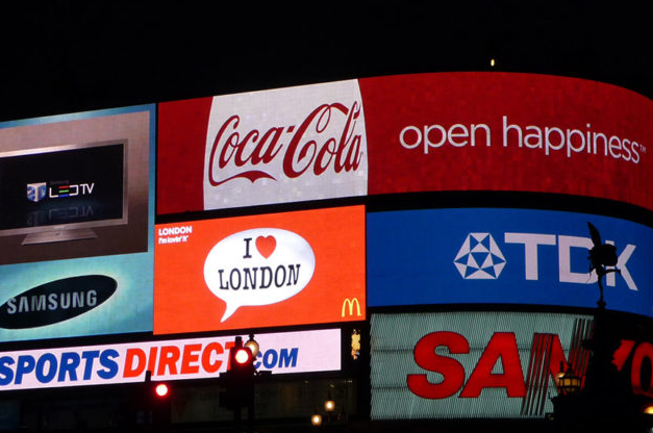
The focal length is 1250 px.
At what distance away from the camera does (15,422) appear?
52.3 m

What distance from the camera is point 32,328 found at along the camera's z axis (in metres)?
46.6

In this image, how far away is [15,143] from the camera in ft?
161

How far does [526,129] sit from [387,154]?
4.92m

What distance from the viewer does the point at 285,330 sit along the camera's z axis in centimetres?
4241

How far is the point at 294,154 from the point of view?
43911 millimetres

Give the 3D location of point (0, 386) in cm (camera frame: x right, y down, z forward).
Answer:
(-1210, 632, 4647)

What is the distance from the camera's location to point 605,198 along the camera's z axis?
144 ft

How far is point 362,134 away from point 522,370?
9703 mm

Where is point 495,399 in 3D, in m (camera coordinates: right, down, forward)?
(5.56, 6.02, 41.15)

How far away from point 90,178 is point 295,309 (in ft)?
33.4

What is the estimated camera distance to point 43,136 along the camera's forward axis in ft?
159

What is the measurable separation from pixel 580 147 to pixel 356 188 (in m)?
8.05

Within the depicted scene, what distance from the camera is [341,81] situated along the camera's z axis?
44.0m

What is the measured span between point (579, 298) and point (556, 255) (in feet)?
5.58

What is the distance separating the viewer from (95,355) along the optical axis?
45438 millimetres

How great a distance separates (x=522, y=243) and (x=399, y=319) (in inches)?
189

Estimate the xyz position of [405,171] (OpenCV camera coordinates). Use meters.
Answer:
(2.69, -1.54, 42.65)
